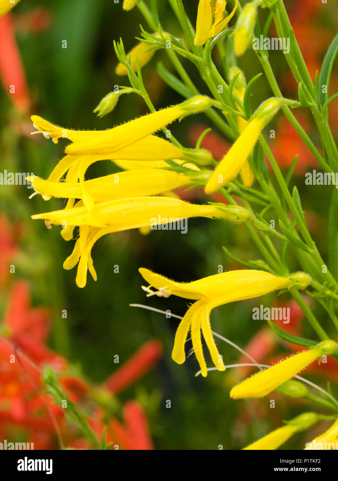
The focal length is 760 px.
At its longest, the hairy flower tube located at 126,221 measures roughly 3.1 centimeters.
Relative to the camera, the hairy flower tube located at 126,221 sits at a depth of 11.3 centimeters.
